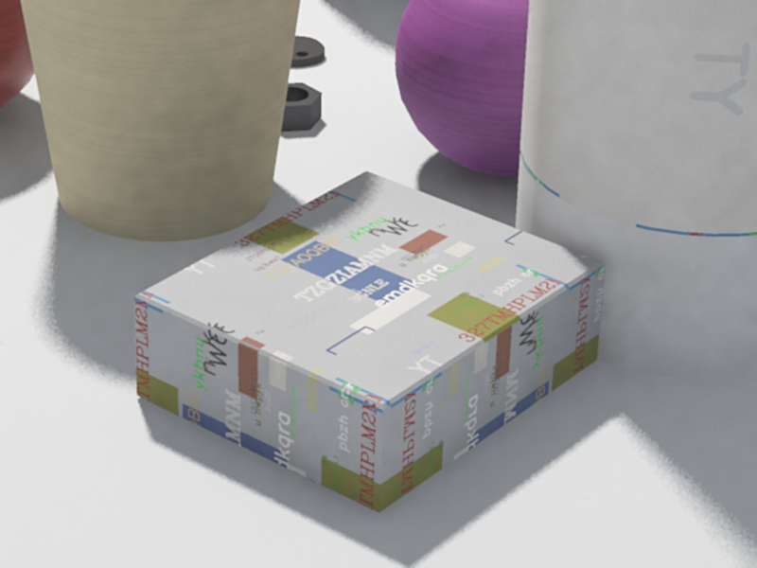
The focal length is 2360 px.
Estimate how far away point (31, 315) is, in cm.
60.5
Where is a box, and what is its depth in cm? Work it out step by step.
Location: (368, 335)
Edges: (185, 269), (534, 404)
Size in the image = sqrt((534 - 185)**2 + (404 - 269)**2) = 374 px
Real size ~ 9.0 cm
Distance from the camera = focal length * real size / size in the image = 2360 * 9.0 / 374 = 56.8 cm
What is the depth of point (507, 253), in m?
0.580
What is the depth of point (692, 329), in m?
0.580
